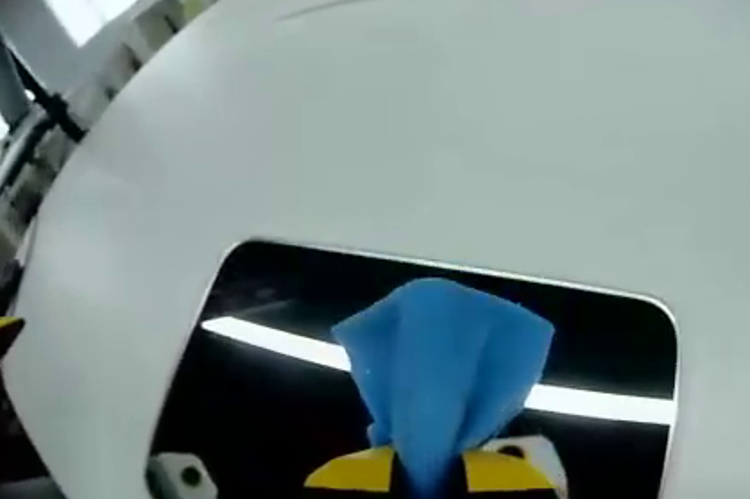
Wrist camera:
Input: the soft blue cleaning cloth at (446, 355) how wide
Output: 5.6 cm
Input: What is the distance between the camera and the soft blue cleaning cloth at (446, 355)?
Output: 10.8 cm
